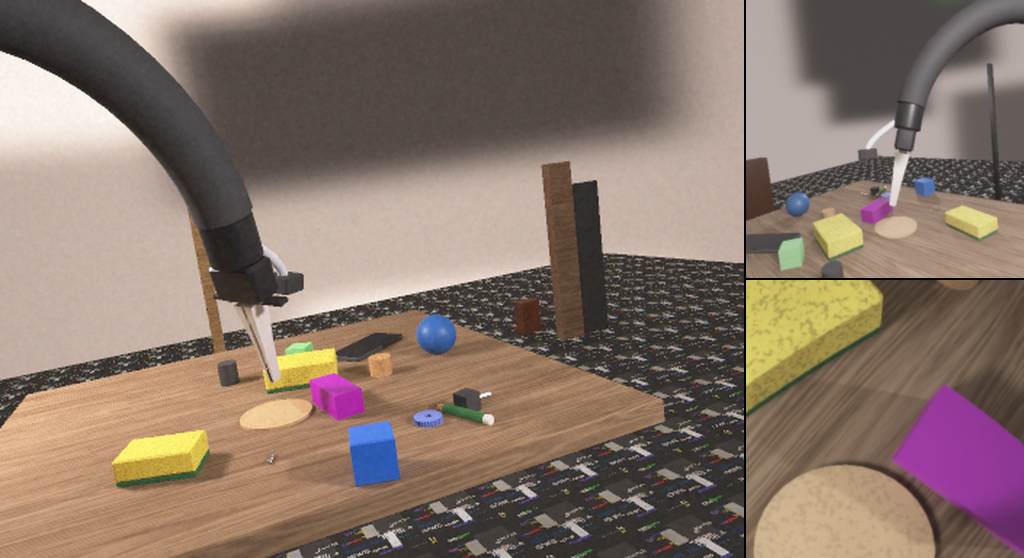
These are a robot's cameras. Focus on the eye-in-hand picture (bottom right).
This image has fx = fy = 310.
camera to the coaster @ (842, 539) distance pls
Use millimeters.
About 149 millimeters.
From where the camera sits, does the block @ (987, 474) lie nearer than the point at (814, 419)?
Yes.
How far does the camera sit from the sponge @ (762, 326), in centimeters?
About 13.0 centimeters.
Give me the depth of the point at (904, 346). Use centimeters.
About 17.3 centimeters.
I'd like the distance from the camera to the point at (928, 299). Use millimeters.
About 179 millimeters.
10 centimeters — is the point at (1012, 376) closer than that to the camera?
No.
